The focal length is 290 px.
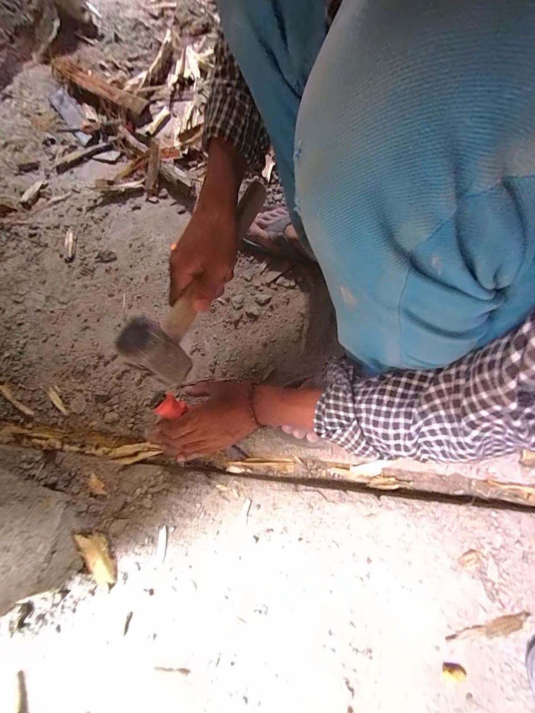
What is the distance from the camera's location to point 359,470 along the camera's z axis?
1.492 ft

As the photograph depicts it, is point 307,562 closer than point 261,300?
Yes

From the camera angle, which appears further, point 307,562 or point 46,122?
point 46,122

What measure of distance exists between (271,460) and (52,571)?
296 millimetres

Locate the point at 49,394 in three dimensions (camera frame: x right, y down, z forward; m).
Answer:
(-0.354, 0.062, 0.477)

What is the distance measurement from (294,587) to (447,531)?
21.7 cm

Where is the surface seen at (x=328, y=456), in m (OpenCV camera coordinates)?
(0.094, 0.154, 0.450)

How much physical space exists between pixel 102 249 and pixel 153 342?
436 mm

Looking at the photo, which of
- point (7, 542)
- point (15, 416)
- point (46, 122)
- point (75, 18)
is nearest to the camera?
point (7, 542)

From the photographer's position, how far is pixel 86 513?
1.271 feet

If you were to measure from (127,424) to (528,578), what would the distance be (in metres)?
0.58

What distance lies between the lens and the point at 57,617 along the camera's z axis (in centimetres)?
34.9

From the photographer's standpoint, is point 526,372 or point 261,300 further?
point 261,300

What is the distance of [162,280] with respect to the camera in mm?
576

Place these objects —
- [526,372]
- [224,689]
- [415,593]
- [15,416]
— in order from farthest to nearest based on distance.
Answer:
1. [15,416]
2. [415,593]
3. [224,689]
4. [526,372]

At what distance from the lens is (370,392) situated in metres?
0.31

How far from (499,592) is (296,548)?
0.26 metres

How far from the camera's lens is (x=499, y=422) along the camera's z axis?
195 millimetres

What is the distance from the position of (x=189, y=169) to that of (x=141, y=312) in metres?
0.39

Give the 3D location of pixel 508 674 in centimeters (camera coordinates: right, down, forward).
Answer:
(27.9, 36.9, 34.1)

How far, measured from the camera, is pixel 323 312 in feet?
1.85

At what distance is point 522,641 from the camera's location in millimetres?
348

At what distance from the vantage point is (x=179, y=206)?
0.65 m
